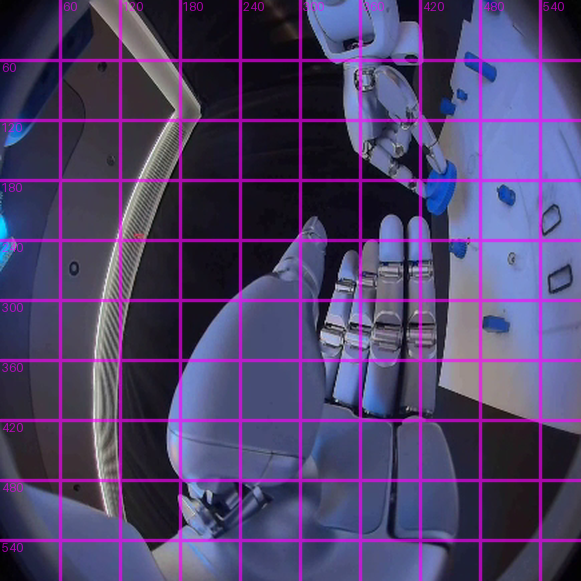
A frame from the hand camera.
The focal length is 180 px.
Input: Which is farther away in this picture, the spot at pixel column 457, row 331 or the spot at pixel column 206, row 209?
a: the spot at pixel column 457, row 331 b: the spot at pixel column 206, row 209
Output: b
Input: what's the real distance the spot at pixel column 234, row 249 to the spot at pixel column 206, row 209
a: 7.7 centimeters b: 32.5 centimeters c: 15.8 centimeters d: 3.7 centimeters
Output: b
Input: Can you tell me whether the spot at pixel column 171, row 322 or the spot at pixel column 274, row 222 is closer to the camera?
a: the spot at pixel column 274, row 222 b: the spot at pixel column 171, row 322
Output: a
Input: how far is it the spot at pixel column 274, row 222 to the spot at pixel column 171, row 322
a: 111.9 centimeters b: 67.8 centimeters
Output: b
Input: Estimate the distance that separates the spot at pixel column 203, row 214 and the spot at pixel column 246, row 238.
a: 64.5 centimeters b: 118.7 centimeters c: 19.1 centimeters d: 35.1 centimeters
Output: d
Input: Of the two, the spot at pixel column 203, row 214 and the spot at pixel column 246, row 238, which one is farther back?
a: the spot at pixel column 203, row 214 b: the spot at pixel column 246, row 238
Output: a
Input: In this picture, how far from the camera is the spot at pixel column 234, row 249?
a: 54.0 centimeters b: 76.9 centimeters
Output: b
